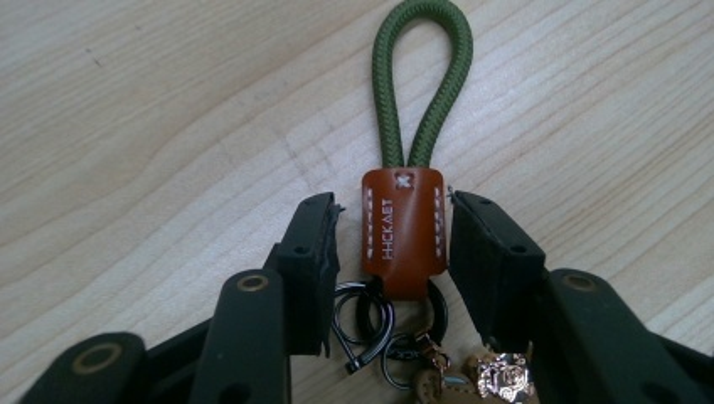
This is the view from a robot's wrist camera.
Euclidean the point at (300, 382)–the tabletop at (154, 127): 99 mm
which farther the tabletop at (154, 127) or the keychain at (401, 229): The tabletop
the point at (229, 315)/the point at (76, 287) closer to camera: The point at (229, 315)
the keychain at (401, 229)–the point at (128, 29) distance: 125 mm
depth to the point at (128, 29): 133 mm
